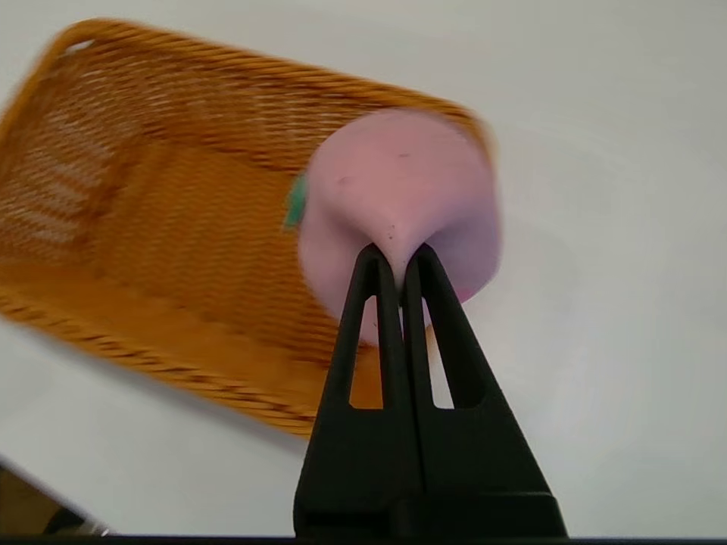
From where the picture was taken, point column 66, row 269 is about 13 inches away.
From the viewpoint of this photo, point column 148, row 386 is 13 inches away.
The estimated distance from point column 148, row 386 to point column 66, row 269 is 4 inches.
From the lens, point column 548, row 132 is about 14 inches away.
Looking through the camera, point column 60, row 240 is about 13 inches away.
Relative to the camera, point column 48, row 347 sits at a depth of 13 inches.
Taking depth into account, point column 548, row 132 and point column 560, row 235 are 3 inches apart.
